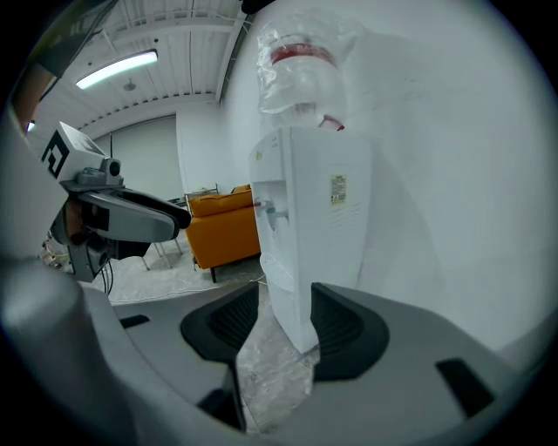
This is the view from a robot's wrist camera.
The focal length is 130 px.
Tell me the distance from the camera to the spot at (294, 341). Use centimeters. Reply in plain English.
Estimated at 46.1cm.

Need depth of the spot at (238, 312) from the camera. Use centimeters. Reply in plain English.
Maybe 7.1cm.

Work out which of the spot at (352, 273) and the spot at (289, 147) is closer to the camera. Reply in plain English.
The spot at (289, 147), by the look of it.

